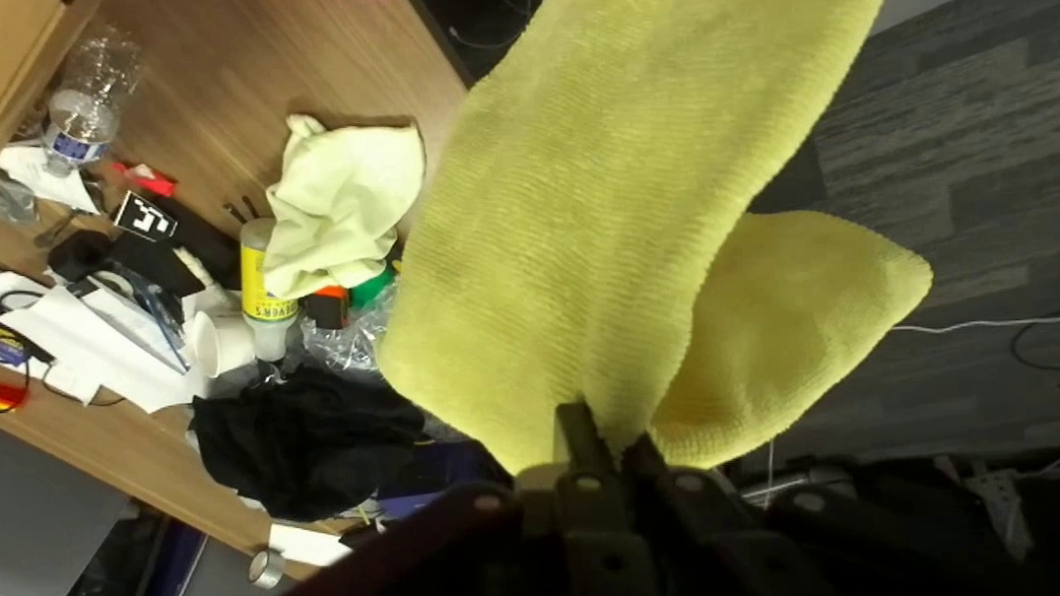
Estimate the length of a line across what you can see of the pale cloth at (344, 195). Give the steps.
Physical size ≈ 18.8 cm
Edge pixels: (342, 286), (347, 125)
Apparent size = √((347 − 342)² + (286 − 125)²) = 161 px
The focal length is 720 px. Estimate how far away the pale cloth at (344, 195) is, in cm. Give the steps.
Depth = focal length × physical size ÷ apparent size = 720 × 18.8 ÷ 161 = 84.1 cm
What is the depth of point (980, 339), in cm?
207.2
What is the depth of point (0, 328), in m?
1.15
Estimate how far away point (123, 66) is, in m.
0.70
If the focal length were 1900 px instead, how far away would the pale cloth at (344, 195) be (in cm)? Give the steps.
Depth = focal length × physical size ÷ apparent size = 1900 × 18.8 ÷ 161 = 221.9 cm
